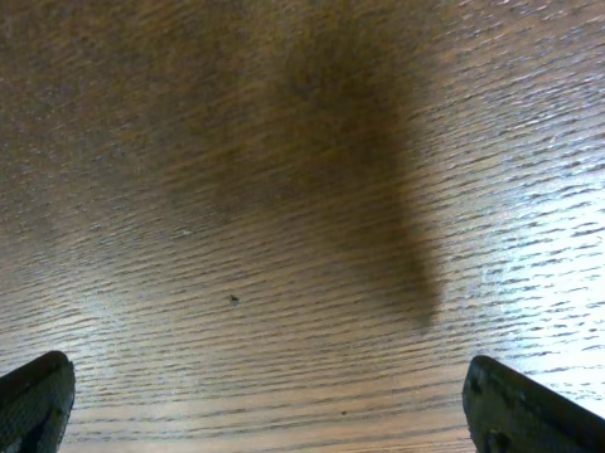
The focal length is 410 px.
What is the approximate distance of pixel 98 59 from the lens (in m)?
0.092

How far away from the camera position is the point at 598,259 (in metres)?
0.099

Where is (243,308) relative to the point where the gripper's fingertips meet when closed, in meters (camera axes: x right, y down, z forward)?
(-0.009, -0.011, 0.023)

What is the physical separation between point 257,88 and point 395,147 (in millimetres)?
33

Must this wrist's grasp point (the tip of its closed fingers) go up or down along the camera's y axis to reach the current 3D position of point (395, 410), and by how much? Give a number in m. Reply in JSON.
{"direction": "down", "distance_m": 0.021}

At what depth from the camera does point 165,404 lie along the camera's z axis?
0.139 m

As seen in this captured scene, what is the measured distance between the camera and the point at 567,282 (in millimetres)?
102

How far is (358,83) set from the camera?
8.8 cm

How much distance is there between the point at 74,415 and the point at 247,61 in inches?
5.76

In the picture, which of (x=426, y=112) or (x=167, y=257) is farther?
(x=167, y=257)

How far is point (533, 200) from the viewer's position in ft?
0.312

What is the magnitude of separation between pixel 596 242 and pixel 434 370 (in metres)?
0.052

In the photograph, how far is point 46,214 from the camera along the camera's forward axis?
11.2 cm

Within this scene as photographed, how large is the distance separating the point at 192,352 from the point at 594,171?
0.115m

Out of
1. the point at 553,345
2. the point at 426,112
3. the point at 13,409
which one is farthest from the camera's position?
the point at 553,345

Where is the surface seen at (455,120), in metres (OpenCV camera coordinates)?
(0.032, -0.023, 0.089)

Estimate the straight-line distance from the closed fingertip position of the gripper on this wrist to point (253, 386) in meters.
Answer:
0.040

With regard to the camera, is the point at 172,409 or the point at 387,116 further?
the point at 172,409

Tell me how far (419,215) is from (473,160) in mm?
17

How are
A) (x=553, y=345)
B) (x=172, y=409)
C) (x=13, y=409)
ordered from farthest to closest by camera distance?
(x=172, y=409) > (x=553, y=345) > (x=13, y=409)

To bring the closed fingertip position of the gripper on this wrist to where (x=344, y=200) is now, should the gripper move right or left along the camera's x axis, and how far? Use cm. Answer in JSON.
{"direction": "right", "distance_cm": 1.8}

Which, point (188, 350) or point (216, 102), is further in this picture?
point (188, 350)

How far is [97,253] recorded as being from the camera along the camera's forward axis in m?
0.116

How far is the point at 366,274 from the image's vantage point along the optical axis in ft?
0.353

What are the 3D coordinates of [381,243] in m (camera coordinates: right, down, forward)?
(0.019, 0.004, 0.104)

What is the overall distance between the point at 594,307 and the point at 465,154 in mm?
51

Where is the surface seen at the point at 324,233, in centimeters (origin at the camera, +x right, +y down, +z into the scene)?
(0.5, 0.2, 10.4)
